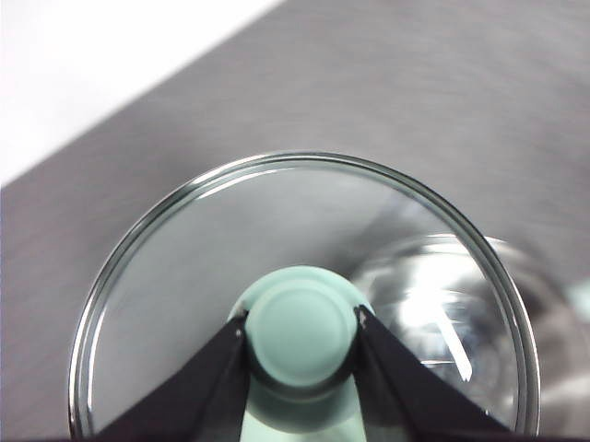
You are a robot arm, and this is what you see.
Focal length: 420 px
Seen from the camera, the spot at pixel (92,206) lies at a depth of 47.9 cm.
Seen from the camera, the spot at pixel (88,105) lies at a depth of 50.8 cm.
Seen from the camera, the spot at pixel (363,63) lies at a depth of 55.5 cm.
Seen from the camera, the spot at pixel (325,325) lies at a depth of 10.7 cm.
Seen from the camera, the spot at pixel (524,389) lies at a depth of 15.0 cm.
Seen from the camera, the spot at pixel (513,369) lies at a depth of 15.3 cm.
